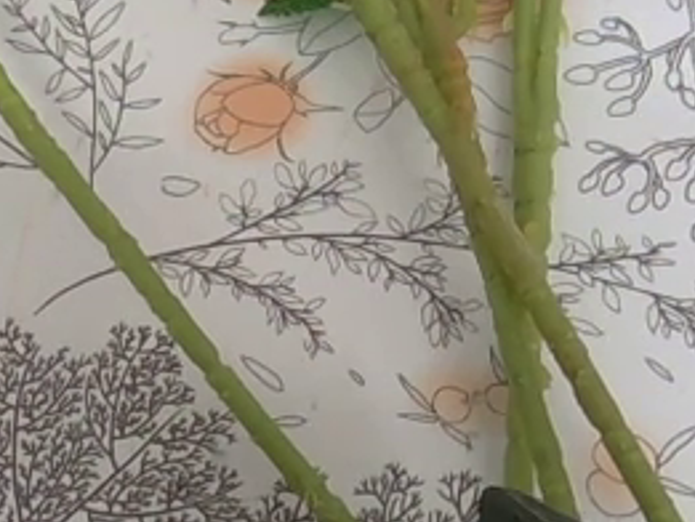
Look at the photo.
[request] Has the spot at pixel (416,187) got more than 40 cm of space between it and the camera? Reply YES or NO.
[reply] NO
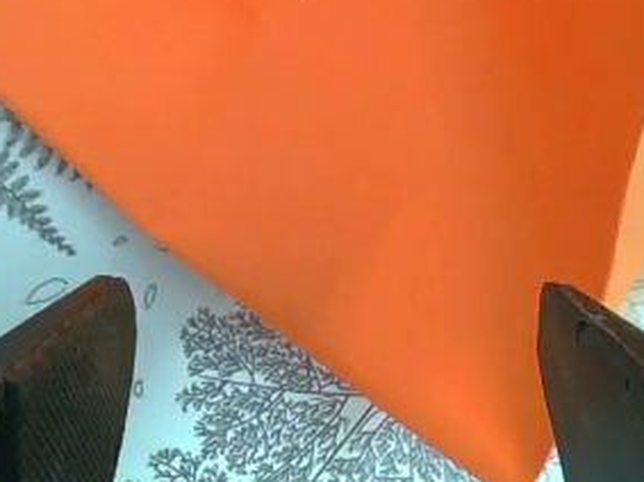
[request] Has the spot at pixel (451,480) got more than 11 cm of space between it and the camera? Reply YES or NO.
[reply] YES
